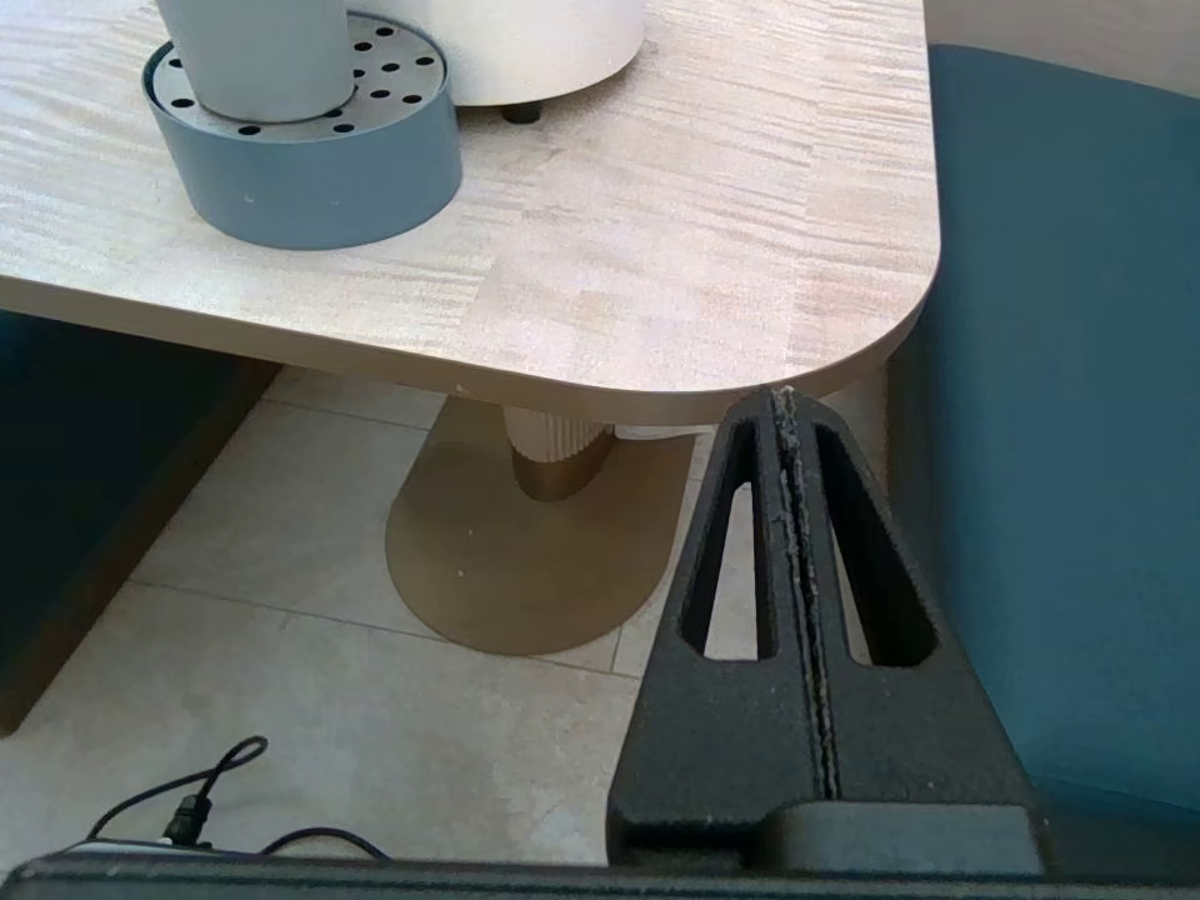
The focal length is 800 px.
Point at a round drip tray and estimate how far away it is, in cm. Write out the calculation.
Location: (320, 183)
Endpoints: (173, 158), (453, 113)
Size in pixels = √((453 - 173)² + (158 - 113)²) = 284 px
True size ≈ 11.2 cm
Distance = focal length × true size / size in pixels = 800 × 11.2 / 284 = 31.5 cm
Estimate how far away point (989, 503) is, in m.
0.704
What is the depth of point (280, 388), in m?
1.219
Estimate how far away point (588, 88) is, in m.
0.455
